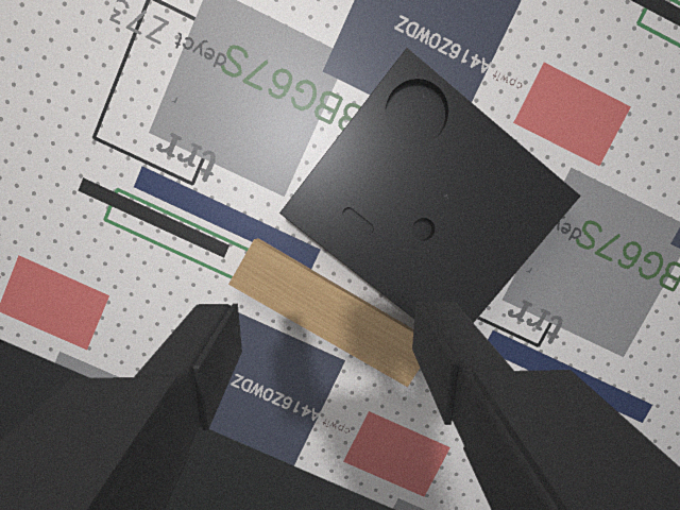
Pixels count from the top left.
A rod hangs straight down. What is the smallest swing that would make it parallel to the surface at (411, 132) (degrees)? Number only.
90
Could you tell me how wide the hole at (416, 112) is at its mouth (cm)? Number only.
4
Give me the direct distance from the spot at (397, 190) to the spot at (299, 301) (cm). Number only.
10
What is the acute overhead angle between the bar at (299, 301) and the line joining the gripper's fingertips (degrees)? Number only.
31
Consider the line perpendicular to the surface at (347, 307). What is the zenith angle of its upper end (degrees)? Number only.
0
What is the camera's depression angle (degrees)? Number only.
85
